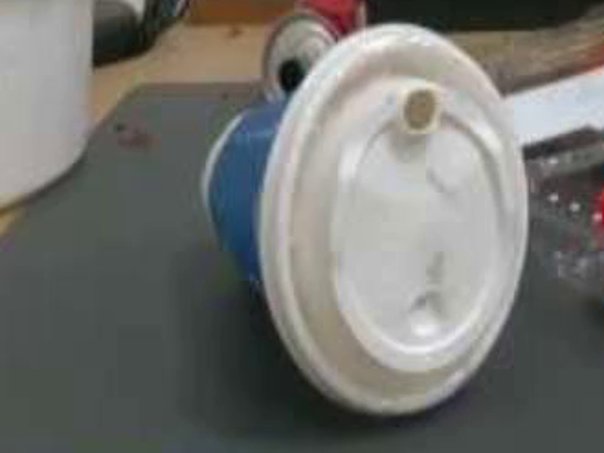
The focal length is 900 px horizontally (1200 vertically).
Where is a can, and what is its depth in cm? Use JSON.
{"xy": [362, 197], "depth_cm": 25.5}
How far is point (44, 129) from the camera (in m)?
0.454
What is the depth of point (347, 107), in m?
0.259
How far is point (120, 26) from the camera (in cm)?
72.8
